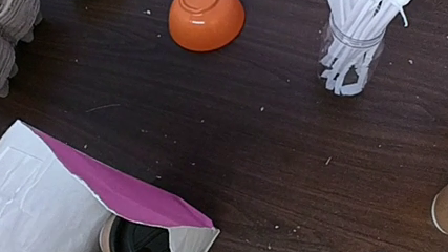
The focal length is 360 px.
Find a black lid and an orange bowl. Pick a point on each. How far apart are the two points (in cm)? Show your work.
Black lid: at (140, 247), depth ~ 28.4 cm
Orange bowl: at (207, 16), depth ~ 48.5 cm
Difference across the image ~ 24.5 cm
Depth difference = 48.5 - 28.4 = 20.1 cm
Total distance = sqrt(difference across the image**2 + depth difference**2) = sqrt(24.5**2 + 20.1**2) = 31.7 cm
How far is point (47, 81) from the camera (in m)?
0.551
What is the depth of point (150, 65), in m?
0.524
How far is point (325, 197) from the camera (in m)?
0.395
